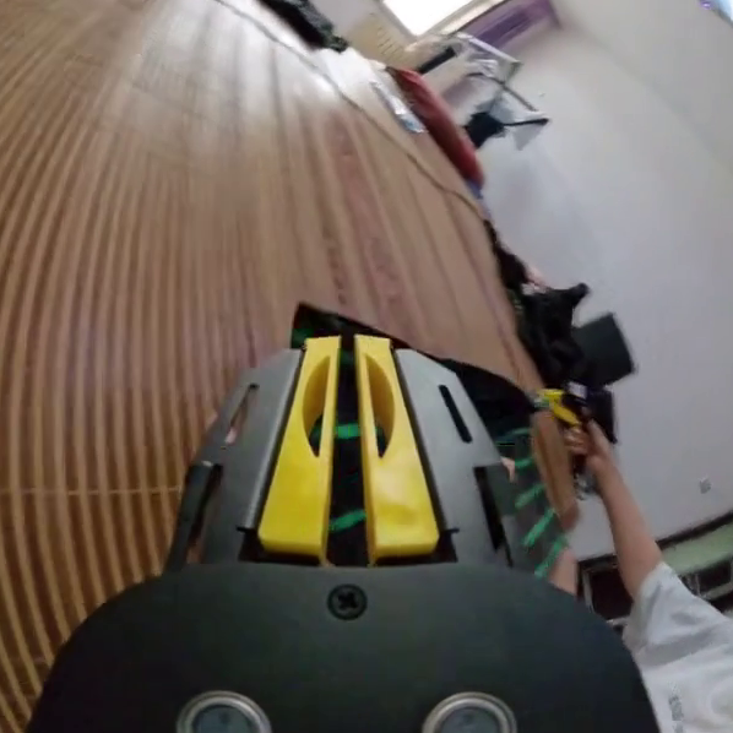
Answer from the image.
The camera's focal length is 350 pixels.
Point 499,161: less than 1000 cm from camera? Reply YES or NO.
YES

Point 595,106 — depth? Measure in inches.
125.0 in

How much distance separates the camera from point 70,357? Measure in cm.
18.5 cm

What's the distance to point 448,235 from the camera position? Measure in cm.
108.3 cm

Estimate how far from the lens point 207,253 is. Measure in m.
0.315 m

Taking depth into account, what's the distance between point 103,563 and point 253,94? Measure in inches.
27.6 in

